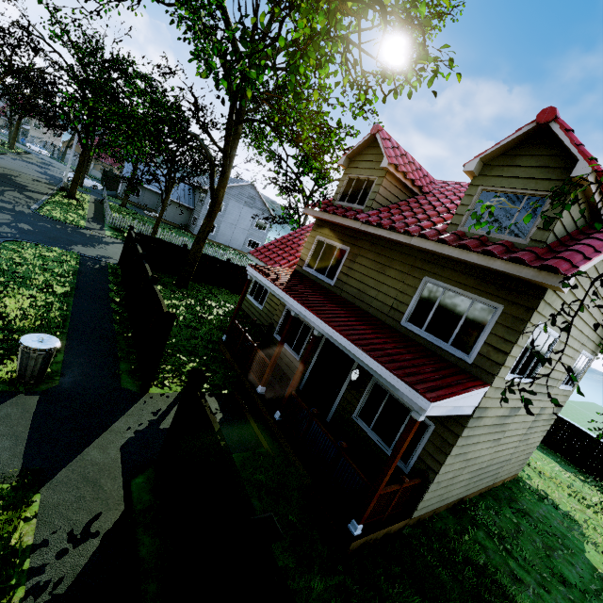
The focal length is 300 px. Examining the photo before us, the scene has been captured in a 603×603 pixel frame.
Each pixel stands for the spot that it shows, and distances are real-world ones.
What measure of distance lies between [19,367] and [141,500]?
3.95 meters

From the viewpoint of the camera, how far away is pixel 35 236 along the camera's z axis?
1559cm

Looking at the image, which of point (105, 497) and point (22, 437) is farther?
point (22, 437)

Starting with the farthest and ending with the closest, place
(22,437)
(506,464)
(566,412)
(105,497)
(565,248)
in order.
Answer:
(566,412)
(506,464)
(565,248)
(22,437)
(105,497)

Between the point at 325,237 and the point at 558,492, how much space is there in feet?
45.5

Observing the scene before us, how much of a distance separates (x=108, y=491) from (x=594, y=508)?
1738cm

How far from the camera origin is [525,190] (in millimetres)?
6469

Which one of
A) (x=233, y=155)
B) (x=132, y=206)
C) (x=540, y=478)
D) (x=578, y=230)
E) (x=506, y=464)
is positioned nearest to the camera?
(x=578, y=230)

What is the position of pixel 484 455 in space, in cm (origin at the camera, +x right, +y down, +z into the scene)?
(489, 411, 805)

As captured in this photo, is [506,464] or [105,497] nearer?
[105,497]

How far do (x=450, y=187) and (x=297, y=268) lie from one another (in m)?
6.42

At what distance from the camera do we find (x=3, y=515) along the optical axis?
414 cm

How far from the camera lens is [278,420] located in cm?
819

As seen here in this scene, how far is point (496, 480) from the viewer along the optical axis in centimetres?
1000

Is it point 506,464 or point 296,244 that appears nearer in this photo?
point 506,464

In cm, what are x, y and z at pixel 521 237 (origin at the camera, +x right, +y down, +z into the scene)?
(465, -134, 637)

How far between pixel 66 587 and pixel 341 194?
11.4 meters

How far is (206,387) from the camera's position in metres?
8.94

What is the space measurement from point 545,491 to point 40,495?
15.9 m

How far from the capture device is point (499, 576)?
6480 millimetres

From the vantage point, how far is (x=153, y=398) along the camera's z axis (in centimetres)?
764

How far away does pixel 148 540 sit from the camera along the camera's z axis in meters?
4.66

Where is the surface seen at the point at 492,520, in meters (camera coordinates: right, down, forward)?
(5.37, 6.16, 8.48)
